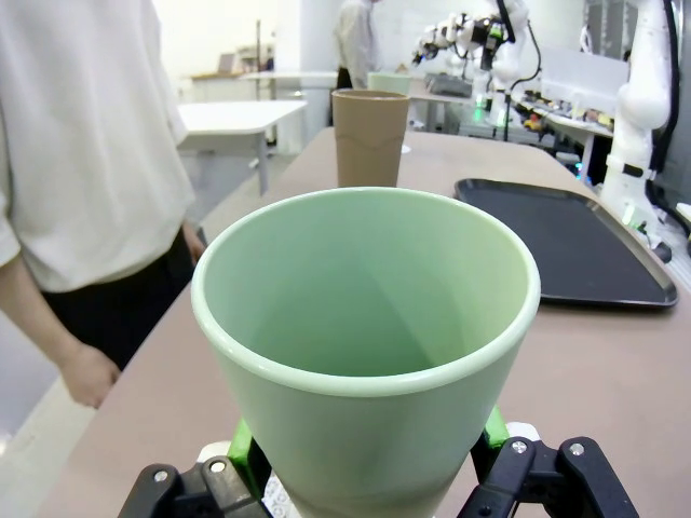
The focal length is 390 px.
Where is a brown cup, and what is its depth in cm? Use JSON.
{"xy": [370, 118], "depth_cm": 38.7}
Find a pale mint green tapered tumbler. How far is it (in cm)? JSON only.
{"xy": [365, 315], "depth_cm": 13.6}
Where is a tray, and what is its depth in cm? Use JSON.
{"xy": [594, 263], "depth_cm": 41.7}
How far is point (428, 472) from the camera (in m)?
0.081
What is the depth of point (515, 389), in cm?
26.0
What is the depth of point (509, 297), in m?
0.093
